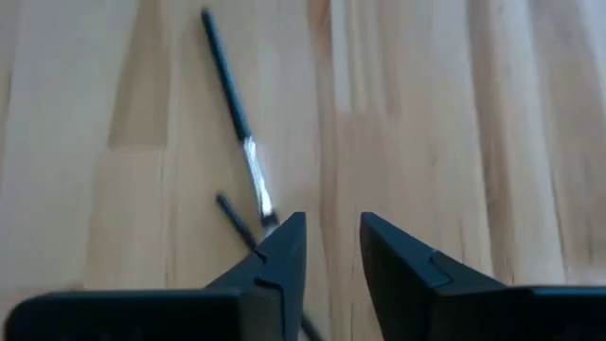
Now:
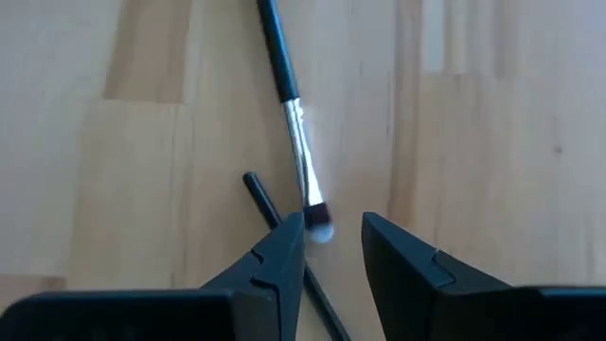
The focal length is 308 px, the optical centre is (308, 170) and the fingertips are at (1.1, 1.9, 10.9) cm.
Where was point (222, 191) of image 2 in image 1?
[199, 210]
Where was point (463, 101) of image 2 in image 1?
[367, 133]
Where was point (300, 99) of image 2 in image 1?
[252, 137]
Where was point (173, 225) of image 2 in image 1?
[165, 238]
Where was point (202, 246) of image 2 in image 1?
[188, 253]
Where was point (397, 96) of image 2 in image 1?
[320, 132]
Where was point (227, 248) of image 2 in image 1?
[208, 253]
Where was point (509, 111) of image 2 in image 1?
[399, 138]
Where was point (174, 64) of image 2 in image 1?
[160, 118]
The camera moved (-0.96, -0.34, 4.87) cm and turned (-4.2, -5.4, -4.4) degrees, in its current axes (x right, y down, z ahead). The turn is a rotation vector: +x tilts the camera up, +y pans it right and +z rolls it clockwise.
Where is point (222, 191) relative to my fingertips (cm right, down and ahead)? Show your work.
In image 1: (199, 210)
Lens distortion: small
With the camera's turn undone = (199, 210) rotated by (4.2, 5.4, 4.4) degrees = (229, 179)
Disparity in y = 179 - 191 = -12 px
Pixels from centre = 179 - 170 = 9 px
Depth = (focal length * move down - pixels from centre * move ahead) / disparity = (308 * (-0.34) - 9 * 4.87) / (-12) = (-104.72 - 43.83) / (-12) = -148.55 / (-12) = 12.4 cm
Right of the camera = (x - centre x) * depth / focal length = (222 - 308) * 12.4 / 308 = -3.5 cm
Down from the camera = (y - centre y) * depth / focal length = (191 - 170) * 12.4 / 308 = 0.8 cm
From the fingertips = (right, down, depth) - fingertips = (-3.5, 0.8, 12.4) - (1.1, 1.9, 10.9) = (-4.6, -1.1, 1.5) cm
Between the fingers? no
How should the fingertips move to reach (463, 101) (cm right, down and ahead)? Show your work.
In image 1: (367, 133)
Lens distortion: small
With the camera's turn undone = (367, 133) rotated by (4.2, 5.4, 4.4) degrees = (402, 115)
Disparity in x = 402 - 463 = -61 px
Pixels from centre = 402 - 308 = 94 px
Depth = (focal length * move right - pixels from centre * move ahead) / disparity = (308 * (-0.96) - 94 * 4.87) / (-61) = (-295.68 - 457.78) / (-61) = -753.46 / (-61) = 12.4 cm
Right of the camera = (x - centre x) * depth / focal length = (463 - 308) * 12.4 / 308 = 6.2 cm
Down from the camera = (y - centre y) * depth / focal length = (101 - 170) * 12.4 / 308 = -2.8 cm
From the fingertips = (right, down, depth) - fingertips = (6.2, -2.8, 12.4) - (1.1, 1.9, 10.9) = (5.1, -4.7, 1.5) cm
Between the fingers? no
